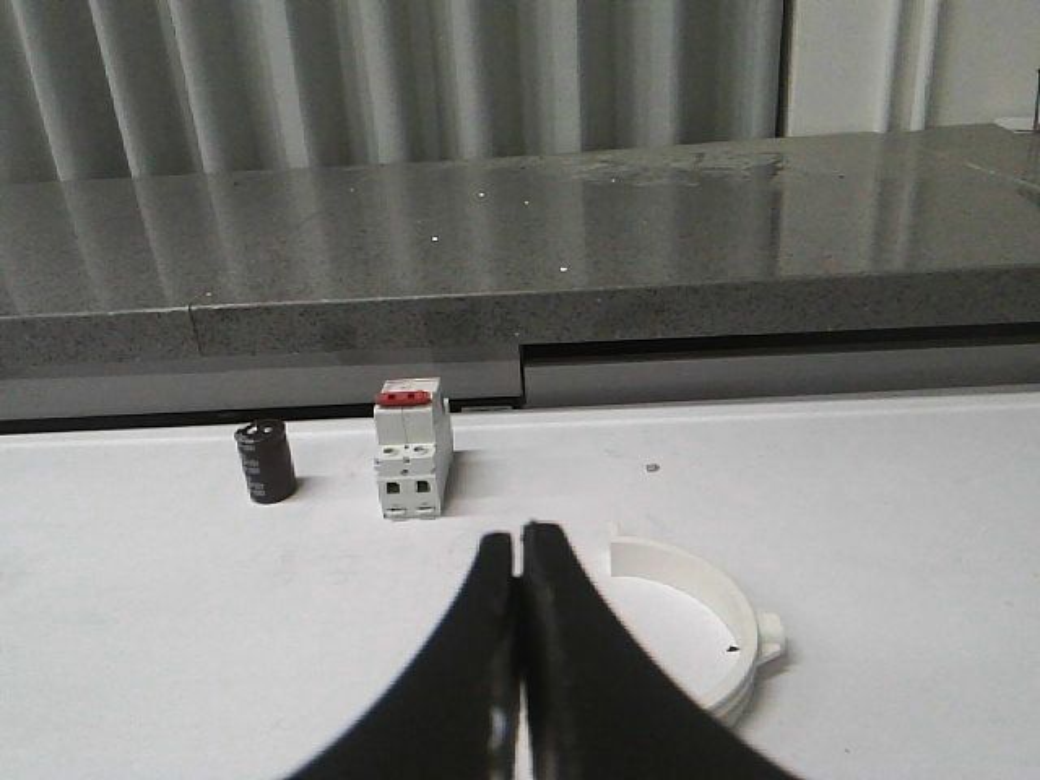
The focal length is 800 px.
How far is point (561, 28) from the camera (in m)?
1.038
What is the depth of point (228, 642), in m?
0.393
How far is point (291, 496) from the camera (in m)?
0.510
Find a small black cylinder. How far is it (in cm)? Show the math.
Pixel: (265, 454)
Edge pixels: (257, 422), (277, 500)
Size in the image = sqrt((277 - 257)^2 + (500 - 422)^2) = 81 px
Actual size: about 5.1 cm
Distance from the camera = focal length * actual size / size in the image = 800 * 5.1 / 81 = 50.4 cm
